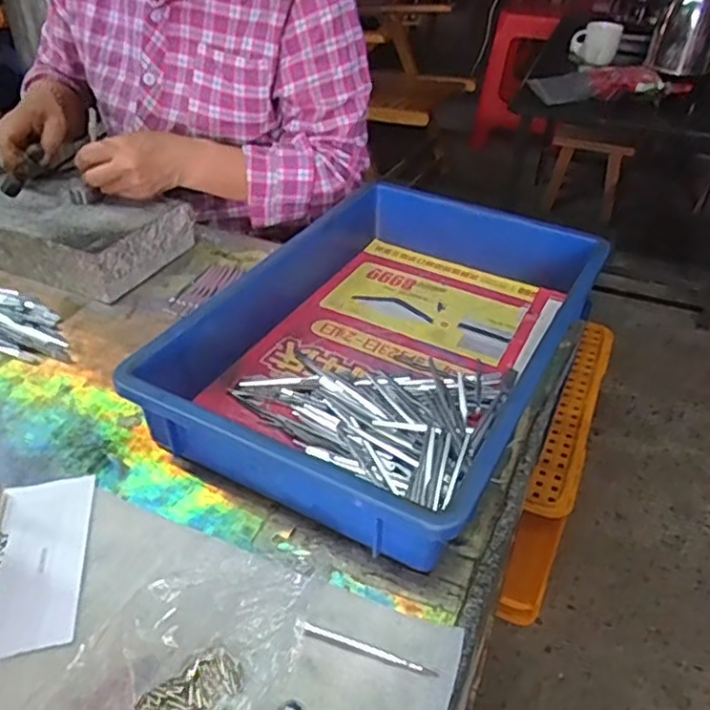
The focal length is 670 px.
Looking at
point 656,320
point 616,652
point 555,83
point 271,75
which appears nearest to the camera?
point 271,75

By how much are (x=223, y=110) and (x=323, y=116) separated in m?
0.119

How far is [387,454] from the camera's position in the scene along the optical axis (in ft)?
1.678

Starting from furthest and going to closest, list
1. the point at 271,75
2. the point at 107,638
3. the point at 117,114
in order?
the point at 117,114 > the point at 271,75 > the point at 107,638

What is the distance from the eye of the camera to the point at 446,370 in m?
0.618

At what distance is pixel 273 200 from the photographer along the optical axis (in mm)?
809

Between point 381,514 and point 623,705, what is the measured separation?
0.706m

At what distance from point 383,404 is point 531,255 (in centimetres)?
28.0

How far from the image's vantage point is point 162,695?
1.267ft

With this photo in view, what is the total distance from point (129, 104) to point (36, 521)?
0.563 meters

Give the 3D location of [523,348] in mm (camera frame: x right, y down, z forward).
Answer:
(165, -6, 651)

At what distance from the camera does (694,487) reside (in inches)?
46.59

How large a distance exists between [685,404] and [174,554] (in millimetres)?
1170

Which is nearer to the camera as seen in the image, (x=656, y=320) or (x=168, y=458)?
(x=168, y=458)

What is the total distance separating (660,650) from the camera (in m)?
0.959

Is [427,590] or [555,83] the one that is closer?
[427,590]

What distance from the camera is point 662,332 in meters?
1.497

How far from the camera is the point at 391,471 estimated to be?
50.8cm

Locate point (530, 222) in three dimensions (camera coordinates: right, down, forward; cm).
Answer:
(18.4, -13.9, 70.1)

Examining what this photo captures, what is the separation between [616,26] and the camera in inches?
58.05

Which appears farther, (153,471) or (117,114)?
(117,114)

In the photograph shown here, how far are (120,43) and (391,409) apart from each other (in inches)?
23.60

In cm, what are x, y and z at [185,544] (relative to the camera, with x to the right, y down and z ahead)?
(-12.1, 13.5, 47.4)
